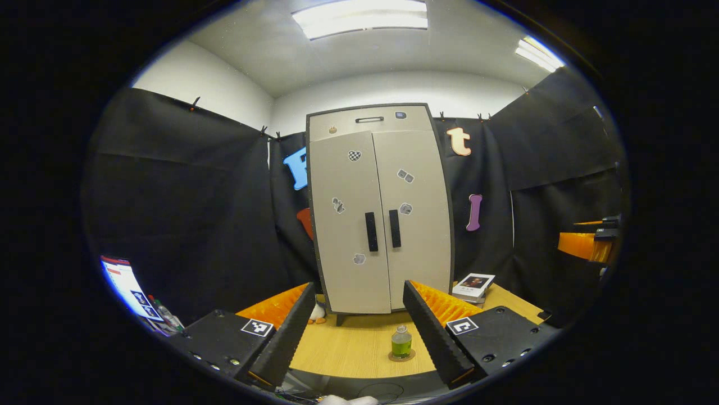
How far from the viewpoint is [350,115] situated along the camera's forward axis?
62.8 cm

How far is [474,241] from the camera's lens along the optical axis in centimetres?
103.7

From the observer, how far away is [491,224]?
1.021 meters

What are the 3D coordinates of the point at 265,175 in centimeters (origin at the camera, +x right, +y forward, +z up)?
(-67.7, 111.3, 23.5)

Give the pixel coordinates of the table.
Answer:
(348, 349)

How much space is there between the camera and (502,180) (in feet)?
3.328

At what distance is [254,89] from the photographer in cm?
123.9

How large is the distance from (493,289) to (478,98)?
1990mm

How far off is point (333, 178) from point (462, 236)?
3.053 feet

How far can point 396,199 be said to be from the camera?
0.585 metres

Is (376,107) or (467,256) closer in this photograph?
(376,107)

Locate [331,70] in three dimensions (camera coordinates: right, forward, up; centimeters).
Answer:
(-34.2, 138.6, 163.0)

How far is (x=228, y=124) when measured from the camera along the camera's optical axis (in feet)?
2.445

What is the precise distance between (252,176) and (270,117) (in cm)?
111.1

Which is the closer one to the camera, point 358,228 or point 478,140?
point 358,228

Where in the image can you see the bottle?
(401, 342)

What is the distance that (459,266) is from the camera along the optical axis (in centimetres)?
104.1

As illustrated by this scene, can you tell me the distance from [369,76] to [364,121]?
4.939 feet

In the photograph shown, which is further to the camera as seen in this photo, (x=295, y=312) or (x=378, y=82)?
(x=378, y=82)
